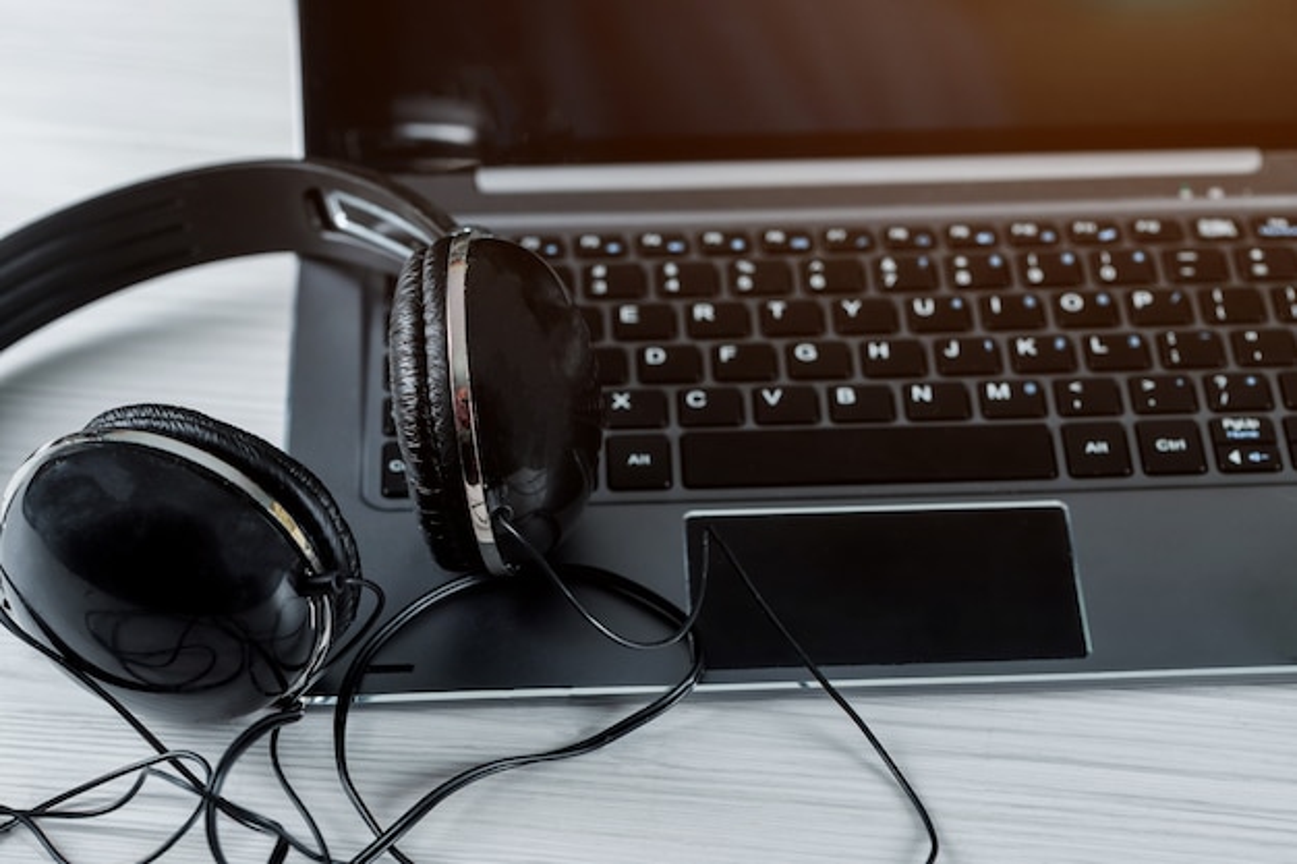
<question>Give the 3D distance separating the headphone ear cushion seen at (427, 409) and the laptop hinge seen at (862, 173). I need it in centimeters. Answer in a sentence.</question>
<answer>The laptop hinge seen at (862, 173) lies at a distance from the headphone ear cushion seen at (427, 409) of about 18.4 cm.</answer>
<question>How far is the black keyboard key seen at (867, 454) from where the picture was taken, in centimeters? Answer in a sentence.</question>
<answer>The range from the camera to the black keyboard key seen at (867, 454) is 50.5 cm.</answer>
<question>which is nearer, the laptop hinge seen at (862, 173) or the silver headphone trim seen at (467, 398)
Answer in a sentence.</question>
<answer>Checking the laptop hinge seen at (862, 173) against the silver headphone trim seen at (467, 398), the one with less depth is the silver headphone trim.</answer>
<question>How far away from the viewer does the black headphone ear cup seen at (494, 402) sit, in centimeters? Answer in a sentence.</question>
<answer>The distance from the camera to the black headphone ear cup seen at (494, 402) is 43.3 cm.</answer>
